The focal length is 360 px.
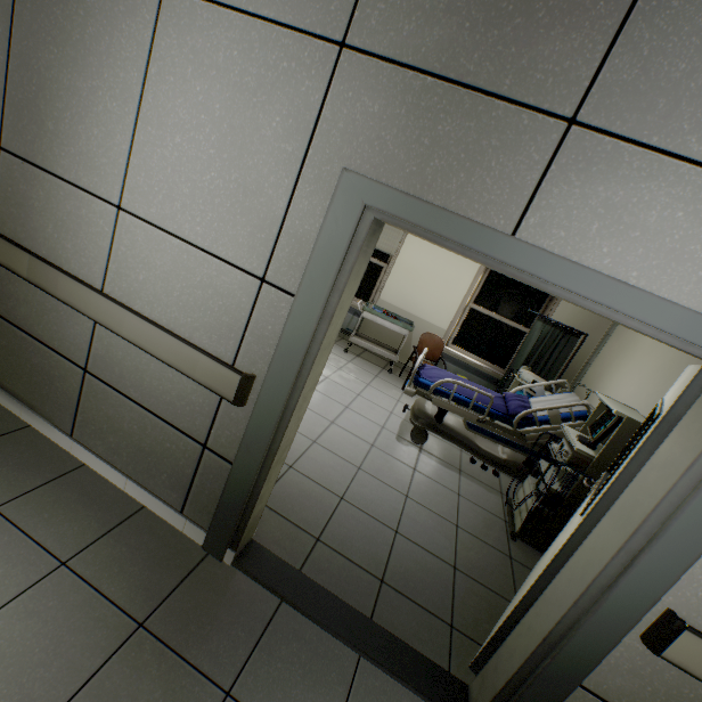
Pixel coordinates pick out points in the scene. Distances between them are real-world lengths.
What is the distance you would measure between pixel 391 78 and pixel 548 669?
102 inches

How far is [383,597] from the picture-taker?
2.34 meters

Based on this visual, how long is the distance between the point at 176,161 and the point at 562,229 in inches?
68.5

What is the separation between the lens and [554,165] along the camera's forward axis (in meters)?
1.29

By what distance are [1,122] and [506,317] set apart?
6.28 m

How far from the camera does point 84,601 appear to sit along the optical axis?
1.71 meters

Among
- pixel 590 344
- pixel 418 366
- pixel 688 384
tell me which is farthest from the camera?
pixel 590 344

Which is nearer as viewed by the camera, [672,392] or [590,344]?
[672,392]

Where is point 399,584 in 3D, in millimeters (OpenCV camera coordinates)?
(328, 1571, 2480)

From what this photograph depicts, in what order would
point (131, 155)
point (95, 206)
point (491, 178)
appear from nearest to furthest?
1. point (491, 178)
2. point (131, 155)
3. point (95, 206)

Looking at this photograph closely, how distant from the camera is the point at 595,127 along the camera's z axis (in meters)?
1.23

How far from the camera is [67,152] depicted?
1.94 meters

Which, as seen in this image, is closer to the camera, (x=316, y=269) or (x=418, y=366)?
(x=316, y=269)

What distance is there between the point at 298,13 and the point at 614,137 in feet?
4.26

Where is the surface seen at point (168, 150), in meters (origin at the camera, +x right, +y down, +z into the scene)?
(-0.89, -0.97, 1.76)

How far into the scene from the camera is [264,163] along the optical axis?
1618 mm

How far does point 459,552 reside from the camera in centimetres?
299

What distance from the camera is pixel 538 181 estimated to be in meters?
1.31

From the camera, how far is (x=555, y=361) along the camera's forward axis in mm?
5718

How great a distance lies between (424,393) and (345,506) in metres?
1.67

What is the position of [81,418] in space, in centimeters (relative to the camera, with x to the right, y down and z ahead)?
(-170, 43, 231)

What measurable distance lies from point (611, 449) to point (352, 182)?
2.95m

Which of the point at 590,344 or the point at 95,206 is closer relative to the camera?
the point at 95,206
